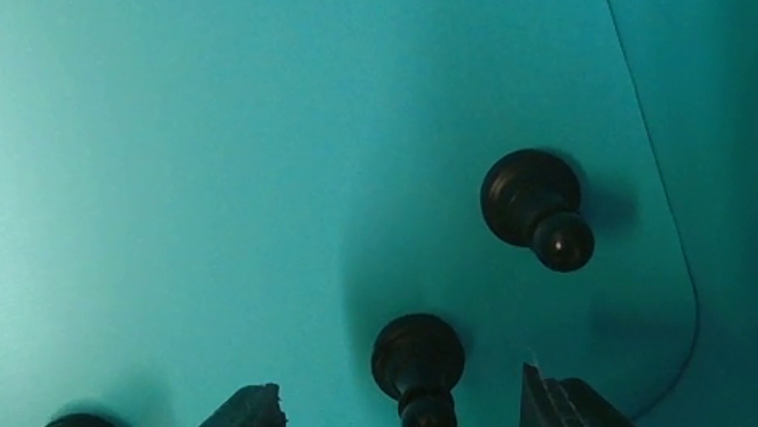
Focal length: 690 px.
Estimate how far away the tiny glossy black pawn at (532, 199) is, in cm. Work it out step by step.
Actual size ≈ 1.9 cm
Edges: (489, 174), (593, 236)
Size in the image = √((593 - 489)² + (236 - 174)²) = 121 px
Depth = focal length × actual size / size in the image = 690 × 1.9 / 121 = 10.8 cm
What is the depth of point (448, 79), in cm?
10.5
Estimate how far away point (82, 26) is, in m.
0.097
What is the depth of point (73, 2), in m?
0.096
